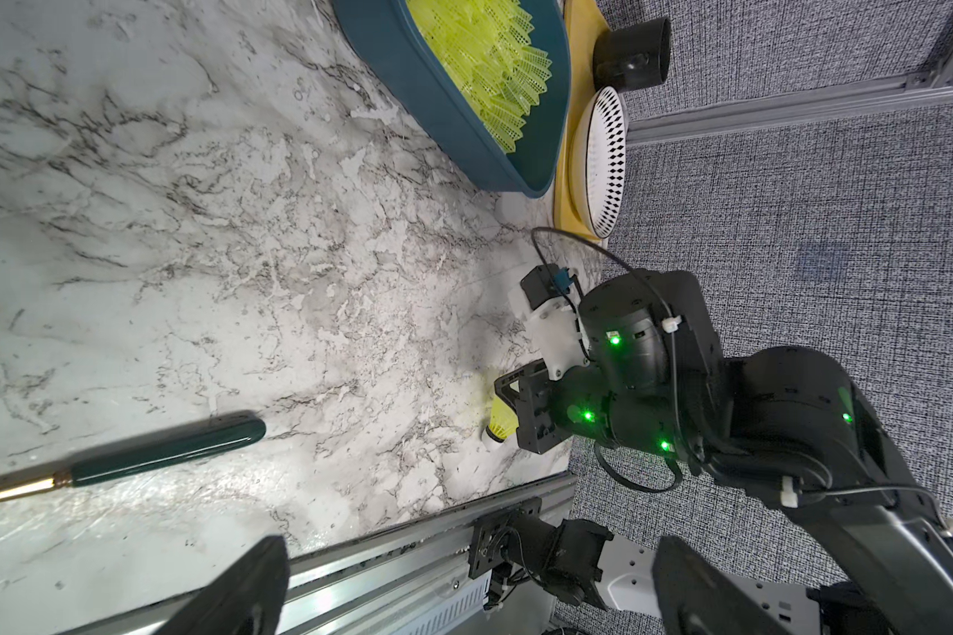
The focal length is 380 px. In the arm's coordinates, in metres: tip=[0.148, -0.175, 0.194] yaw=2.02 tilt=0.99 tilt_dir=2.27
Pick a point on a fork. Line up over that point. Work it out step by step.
Fork: pixel (163, 450)
Spot straight below the gripper: (171, 390)
Error right in the picture ~ -0.011 m
Error up in the picture ~ -0.025 m
Picture right, in the arm's axes = (cos(yaw), sin(yaw)) = (cos(2.02), sin(2.02)) = (-0.434, 0.901)
Picture up, in the arm's axes = (-sin(yaw), cos(yaw)) = (-0.901, -0.434)
Move = error right * picture right + error up * picture up = -0.011 * (-0.434, 0.901) + (-0.025) * (-0.901, -0.434) = (0.027, 0.001) m
Goal = tip + move = (0.148, -0.175) + (0.027, 0.001) = (0.175, -0.174) m
Length of the move = sqrt(0.027**2 + 0.001**2) = 0.027 m
Lined up to begin with (within 0.02 m)? 0.027 >= 0.02, so no
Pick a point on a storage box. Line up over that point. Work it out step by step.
Storage box: pixel (437, 118)
Spot straight below the gripper: (171, 390)
Error right in the picture ~ 0.182 m
Error up in the picture ~ 0.150 m
Picture right, in the arm's axes = (cos(yaw), sin(yaw)) = (cos(2.02), sin(2.02)) = (-0.434, 0.901)
Picture up, in the arm's axes = (-sin(yaw), cos(yaw)) = (-0.901, -0.434)
Move = error right * picture right + error up * picture up = 0.182 * (-0.434, 0.901) + 0.150 * (-0.901, -0.434) = (-0.214, 0.099) m
Goal = tip + move = (0.148, -0.175) + (-0.214, 0.099) = (-0.066, -0.076) m
Length of the move = sqrt((-0.214)**2 + 0.099**2) = 0.236 m
Lined up to begin with (within 0.02 m)? 0.236 >= 0.02, so no
